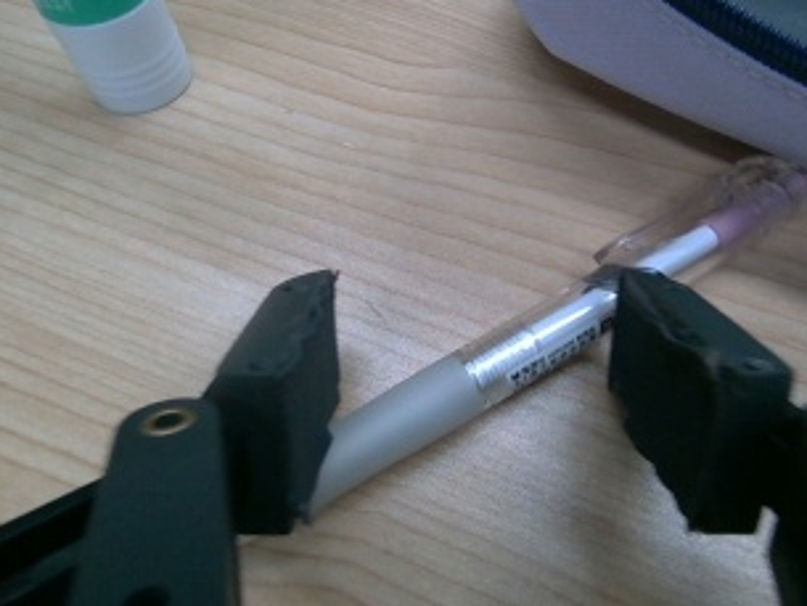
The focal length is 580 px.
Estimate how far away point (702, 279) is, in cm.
11.8
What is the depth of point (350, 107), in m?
0.14
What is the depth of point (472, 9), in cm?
16.2
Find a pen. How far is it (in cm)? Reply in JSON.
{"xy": [763, 189], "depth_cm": 12.4}
